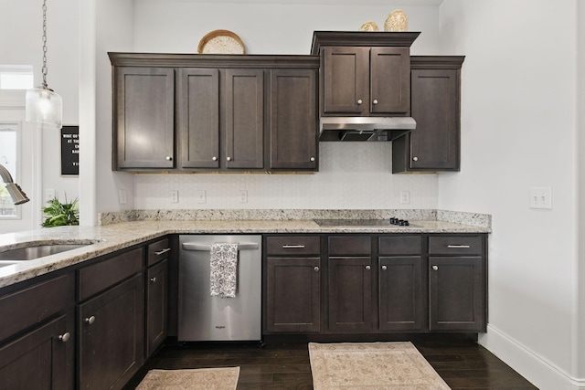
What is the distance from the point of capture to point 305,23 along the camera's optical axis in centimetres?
321

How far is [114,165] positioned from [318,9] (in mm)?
2543

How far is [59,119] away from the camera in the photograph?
1962 mm

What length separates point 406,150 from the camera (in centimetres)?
285

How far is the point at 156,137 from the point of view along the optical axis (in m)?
2.80

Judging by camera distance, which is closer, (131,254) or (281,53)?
(131,254)

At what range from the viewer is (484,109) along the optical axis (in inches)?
99.2

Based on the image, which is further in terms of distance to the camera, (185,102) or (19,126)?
(19,126)

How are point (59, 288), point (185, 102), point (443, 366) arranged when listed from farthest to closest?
1. point (185, 102)
2. point (443, 366)
3. point (59, 288)

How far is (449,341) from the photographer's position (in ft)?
8.55

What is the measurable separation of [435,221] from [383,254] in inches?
37.0

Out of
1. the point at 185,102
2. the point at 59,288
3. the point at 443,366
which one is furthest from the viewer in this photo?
the point at 185,102

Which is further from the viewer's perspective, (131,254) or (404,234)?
(404,234)

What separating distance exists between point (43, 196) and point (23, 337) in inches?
110

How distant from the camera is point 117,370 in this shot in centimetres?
172

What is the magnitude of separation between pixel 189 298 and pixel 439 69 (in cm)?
294

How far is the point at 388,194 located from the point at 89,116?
280 centimetres

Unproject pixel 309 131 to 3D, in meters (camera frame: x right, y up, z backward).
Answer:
(0.15, 0.57, -2.81)

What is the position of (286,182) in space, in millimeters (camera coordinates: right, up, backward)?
(-61, 132, -3195)

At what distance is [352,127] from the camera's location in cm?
259

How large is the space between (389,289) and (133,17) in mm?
3586

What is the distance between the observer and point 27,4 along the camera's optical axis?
3266 mm

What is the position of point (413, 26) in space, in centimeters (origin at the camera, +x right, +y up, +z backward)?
(127, 177, -325)
